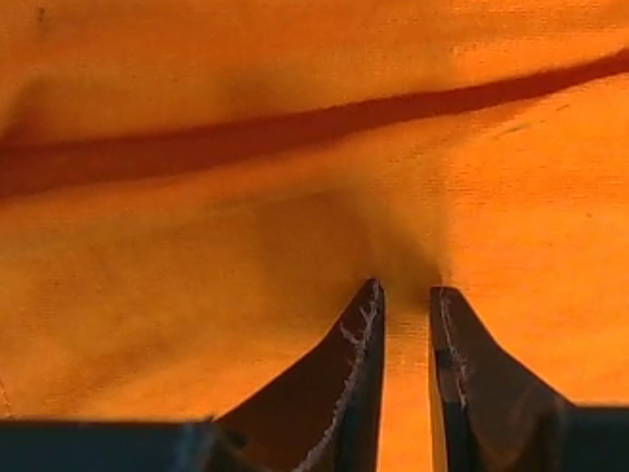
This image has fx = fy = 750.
Along the camera's viewing axis, point <325, 444> is 73 mm out.
The camera is separated from point <167, 367> by 151 mm.
The distance between the lens and point <92, 283> is 138 mm.
